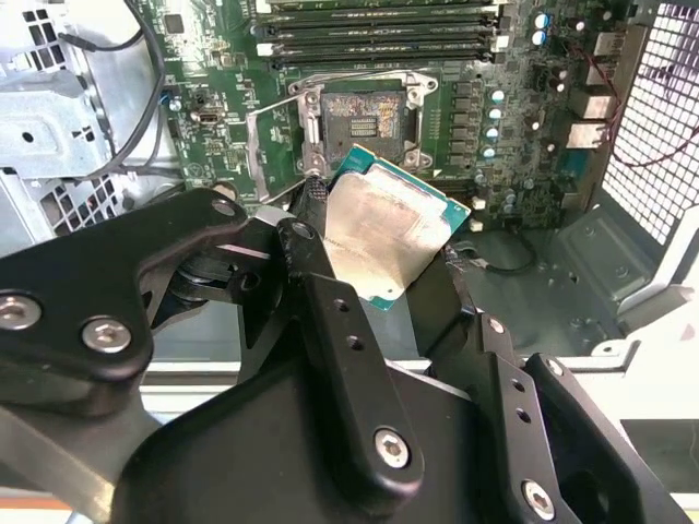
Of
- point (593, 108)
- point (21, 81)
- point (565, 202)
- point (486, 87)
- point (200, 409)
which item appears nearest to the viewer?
point (200, 409)

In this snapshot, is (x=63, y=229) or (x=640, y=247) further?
(x=63, y=229)

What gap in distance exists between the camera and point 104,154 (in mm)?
253

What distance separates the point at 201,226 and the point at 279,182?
25.4 centimetres

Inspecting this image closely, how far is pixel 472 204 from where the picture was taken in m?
0.334

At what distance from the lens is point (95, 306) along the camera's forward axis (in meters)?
0.066

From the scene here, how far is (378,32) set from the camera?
0.276 m

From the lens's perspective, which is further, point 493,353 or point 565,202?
point 565,202

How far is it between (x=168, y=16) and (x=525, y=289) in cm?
30.0

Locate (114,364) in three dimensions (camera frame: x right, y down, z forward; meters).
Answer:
(-0.032, 0.015, 0.060)

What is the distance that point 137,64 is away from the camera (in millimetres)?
304

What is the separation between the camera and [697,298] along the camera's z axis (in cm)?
21.9

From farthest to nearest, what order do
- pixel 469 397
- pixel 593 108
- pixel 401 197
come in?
pixel 593 108, pixel 401 197, pixel 469 397

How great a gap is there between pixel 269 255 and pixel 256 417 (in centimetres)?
5.1

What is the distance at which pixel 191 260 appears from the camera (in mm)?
101

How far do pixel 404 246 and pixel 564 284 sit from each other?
199 millimetres

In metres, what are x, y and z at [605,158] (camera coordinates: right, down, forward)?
(0.174, -0.068, 0.289)

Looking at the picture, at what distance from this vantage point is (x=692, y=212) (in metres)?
0.199

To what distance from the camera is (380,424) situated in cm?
6.5

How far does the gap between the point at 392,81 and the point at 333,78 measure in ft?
0.132

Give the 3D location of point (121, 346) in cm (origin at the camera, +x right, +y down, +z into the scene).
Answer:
(-3.3, 1.3, 6.2)

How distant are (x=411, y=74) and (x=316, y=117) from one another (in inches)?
2.80
